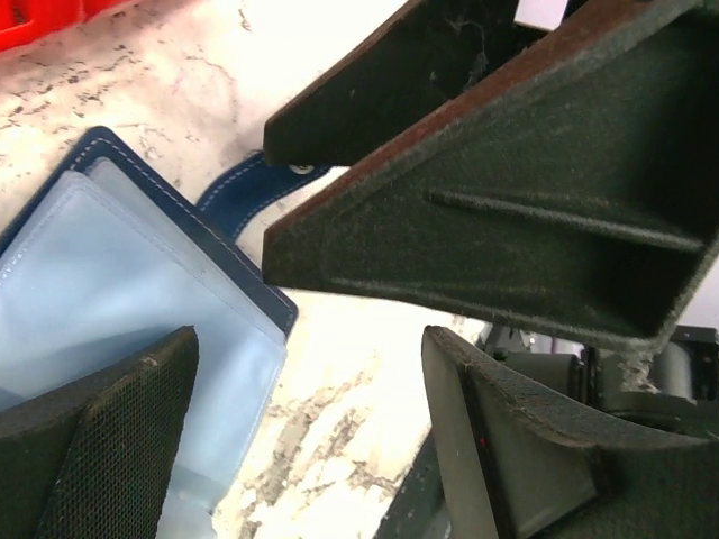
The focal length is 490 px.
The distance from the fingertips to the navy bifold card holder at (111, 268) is 6 cm.
